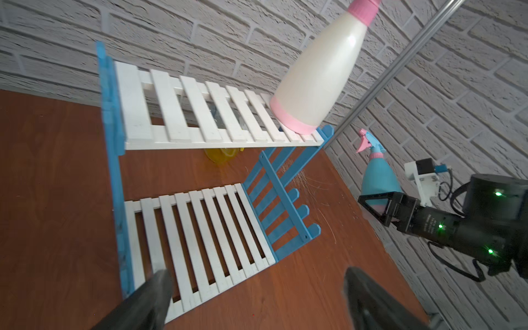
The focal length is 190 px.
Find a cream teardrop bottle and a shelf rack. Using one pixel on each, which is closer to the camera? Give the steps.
Cream teardrop bottle: at (312, 84), depth ≈ 23.7 cm
Shelf rack: at (131, 133), depth ≈ 14.5 cm
Compare the depths: 14.5 < 23.7
Closer to the camera: shelf rack
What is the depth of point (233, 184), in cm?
51.1
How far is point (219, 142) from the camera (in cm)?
19.2
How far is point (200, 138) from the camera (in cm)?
18.3
